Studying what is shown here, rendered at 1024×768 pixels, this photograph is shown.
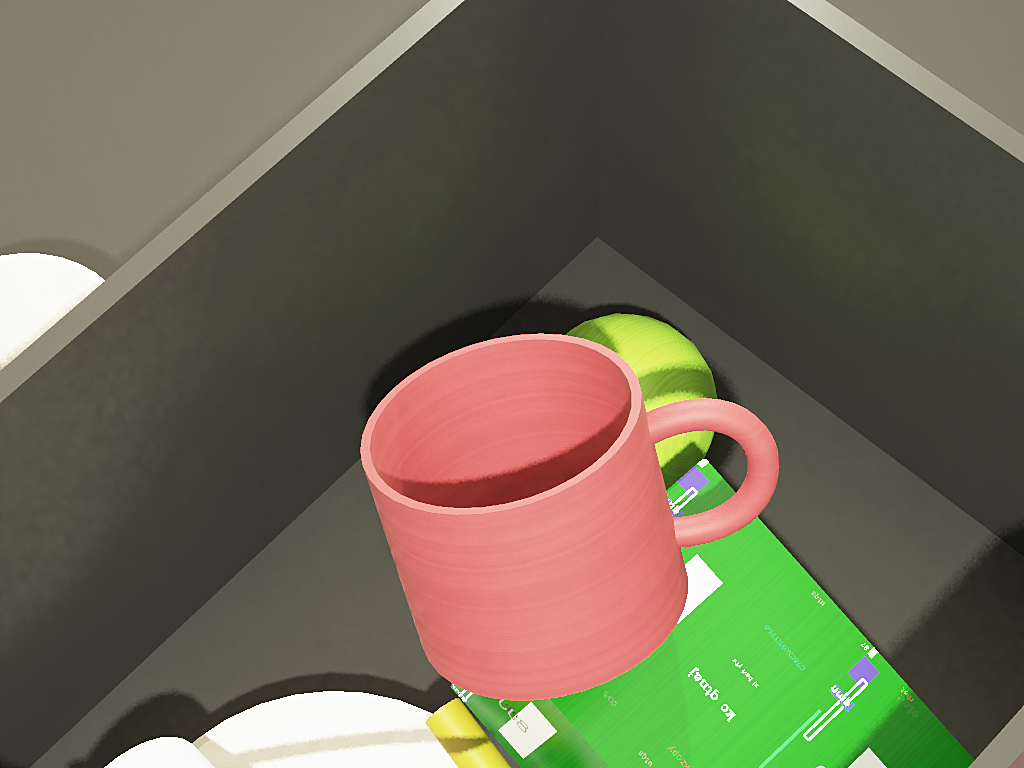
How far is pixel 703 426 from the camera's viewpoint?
2.860 ft

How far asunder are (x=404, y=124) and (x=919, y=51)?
1.052 ft

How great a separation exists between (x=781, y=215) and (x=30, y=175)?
32.4 centimetres

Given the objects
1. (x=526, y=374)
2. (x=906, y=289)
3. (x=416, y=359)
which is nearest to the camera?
(x=526, y=374)

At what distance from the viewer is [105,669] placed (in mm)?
1017

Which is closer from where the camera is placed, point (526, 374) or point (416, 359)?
point (526, 374)

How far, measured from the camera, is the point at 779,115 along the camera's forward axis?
96.8cm

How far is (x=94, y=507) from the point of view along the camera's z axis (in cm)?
93.3

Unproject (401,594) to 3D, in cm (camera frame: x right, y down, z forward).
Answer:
(-4.1, 7.8, 105.1)

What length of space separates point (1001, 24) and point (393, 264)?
12.92 inches

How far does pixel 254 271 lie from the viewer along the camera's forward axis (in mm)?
919

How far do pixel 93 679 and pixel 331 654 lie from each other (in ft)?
0.286

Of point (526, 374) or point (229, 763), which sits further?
point (229, 763)

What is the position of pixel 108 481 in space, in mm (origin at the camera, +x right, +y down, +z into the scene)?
(-132, 32, 929)

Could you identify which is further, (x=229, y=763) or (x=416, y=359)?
(x=416, y=359)

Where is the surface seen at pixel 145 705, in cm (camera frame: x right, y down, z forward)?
(-13.3, 11.6, 102.9)

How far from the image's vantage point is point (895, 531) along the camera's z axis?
41.82 inches

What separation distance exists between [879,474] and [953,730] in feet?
0.350

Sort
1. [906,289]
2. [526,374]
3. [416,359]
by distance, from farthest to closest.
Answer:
[416,359] > [906,289] > [526,374]

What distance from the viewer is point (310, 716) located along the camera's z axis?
98.8 centimetres

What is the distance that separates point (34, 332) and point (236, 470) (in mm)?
104

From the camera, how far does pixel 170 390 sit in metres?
0.924

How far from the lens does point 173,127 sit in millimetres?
1164
